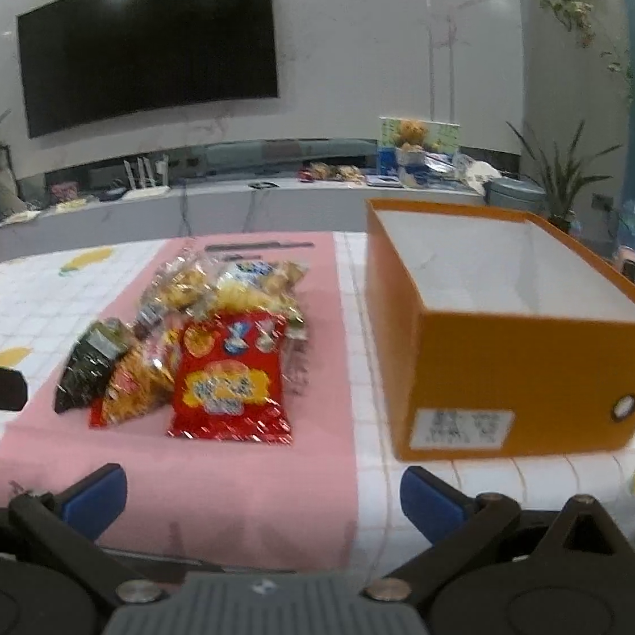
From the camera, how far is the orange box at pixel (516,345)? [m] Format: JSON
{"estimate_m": 0.220}
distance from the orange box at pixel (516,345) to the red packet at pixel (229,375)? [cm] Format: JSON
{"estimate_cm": 20.7}
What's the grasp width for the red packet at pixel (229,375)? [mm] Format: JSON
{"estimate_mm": 81}
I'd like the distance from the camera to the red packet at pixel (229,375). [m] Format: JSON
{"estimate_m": 0.328}
